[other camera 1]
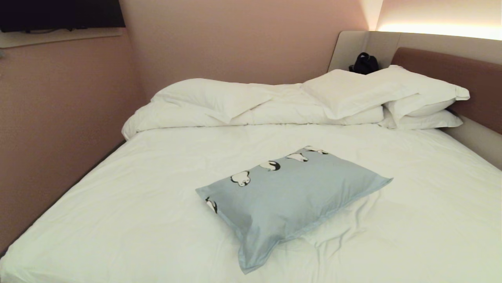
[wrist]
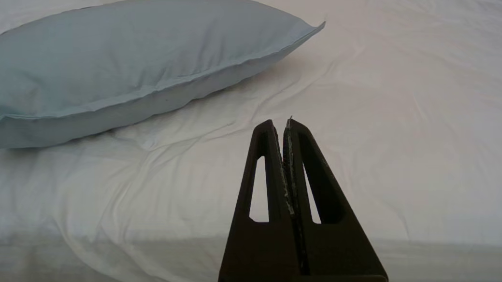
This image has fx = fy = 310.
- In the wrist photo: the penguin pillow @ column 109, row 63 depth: 427 millimetres.
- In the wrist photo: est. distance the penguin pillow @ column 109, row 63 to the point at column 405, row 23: 715 millimetres.
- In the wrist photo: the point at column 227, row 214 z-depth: 403 millimetres.
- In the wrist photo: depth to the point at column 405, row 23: 784 millimetres.
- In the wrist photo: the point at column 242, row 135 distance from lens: 496 millimetres.
